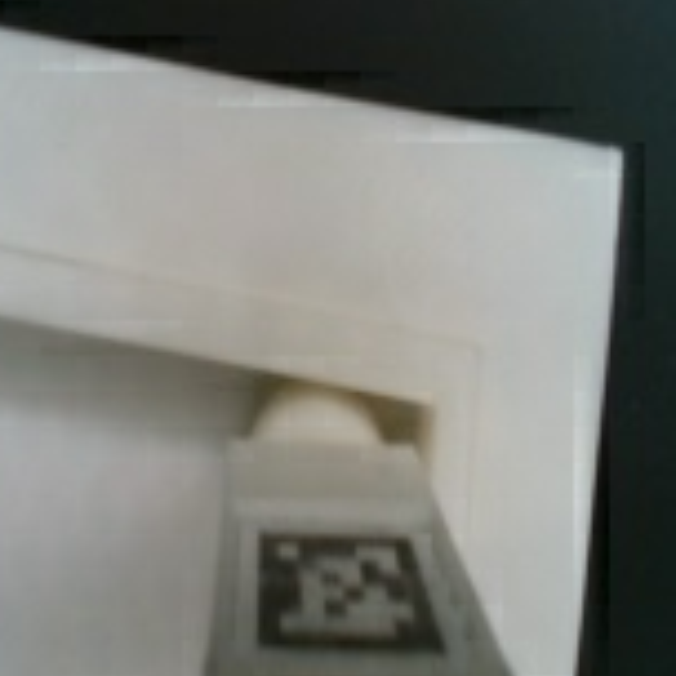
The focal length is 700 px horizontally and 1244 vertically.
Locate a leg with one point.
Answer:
(344, 607)

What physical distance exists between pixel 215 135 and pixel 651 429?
96 mm

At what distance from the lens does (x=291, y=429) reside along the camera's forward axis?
0.120 meters

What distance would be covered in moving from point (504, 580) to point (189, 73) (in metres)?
0.072

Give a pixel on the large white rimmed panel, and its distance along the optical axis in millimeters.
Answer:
(60,251), 116 millimeters

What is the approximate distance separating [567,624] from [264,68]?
0.082 metres

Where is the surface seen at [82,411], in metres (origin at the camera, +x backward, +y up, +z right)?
(-0.144, -0.009, -0.053)

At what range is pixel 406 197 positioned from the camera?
4.60 inches

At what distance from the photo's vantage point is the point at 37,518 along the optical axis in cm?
14.5

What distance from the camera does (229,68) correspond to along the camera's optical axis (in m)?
0.142

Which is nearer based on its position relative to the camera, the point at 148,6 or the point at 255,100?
the point at 255,100

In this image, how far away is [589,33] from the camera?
0.143 meters

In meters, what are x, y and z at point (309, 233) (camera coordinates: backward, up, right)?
(-0.117, 0.010, -0.005)

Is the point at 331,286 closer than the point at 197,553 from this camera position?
Yes

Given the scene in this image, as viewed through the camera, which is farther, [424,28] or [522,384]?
[424,28]

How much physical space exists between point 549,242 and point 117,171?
2.81 inches

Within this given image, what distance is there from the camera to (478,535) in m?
0.121

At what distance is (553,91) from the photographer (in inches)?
5.66

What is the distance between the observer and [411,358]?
0.389ft
